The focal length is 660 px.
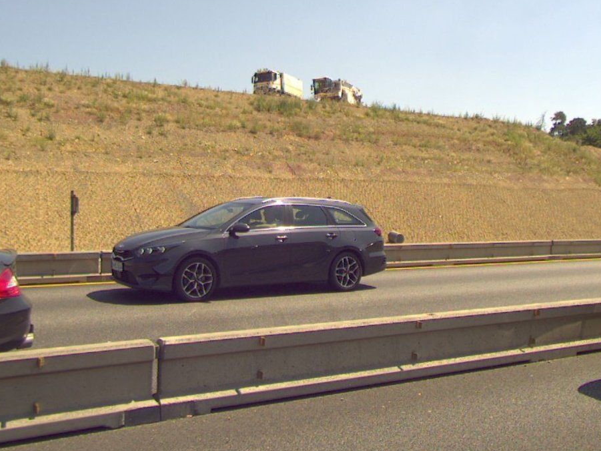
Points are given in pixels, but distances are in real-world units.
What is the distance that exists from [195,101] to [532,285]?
48042mm

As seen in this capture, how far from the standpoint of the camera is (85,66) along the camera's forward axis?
177 feet

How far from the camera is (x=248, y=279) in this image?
9736 millimetres

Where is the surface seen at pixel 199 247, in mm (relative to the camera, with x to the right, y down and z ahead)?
(-1438, 291, 9337)

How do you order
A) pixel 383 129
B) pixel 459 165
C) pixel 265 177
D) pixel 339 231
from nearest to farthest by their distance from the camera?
pixel 339 231, pixel 265 177, pixel 459 165, pixel 383 129

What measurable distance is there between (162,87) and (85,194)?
76.6ft

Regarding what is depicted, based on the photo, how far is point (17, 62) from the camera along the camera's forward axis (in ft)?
170

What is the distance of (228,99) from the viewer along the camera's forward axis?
59.1 meters

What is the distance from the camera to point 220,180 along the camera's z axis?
41.9m

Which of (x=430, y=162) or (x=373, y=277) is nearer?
(x=373, y=277)

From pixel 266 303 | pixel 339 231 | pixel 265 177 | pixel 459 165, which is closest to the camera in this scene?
pixel 266 303

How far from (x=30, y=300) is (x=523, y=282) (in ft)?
29.5

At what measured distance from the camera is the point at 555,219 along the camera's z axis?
53652mm

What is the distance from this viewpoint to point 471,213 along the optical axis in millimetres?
49539

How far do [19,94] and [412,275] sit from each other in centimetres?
4247

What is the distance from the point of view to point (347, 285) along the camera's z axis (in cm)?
1081

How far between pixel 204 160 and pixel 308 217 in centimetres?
3384

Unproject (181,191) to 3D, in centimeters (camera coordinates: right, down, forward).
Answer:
(-713, -197, 3901)

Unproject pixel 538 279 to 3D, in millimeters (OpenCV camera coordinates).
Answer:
(4372, 942, 12301)

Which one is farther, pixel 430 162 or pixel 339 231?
pixel 430 162

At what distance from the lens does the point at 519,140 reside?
74143mm

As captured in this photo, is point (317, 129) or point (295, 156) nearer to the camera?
point (295, 156)

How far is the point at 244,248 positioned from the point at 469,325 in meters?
4.45
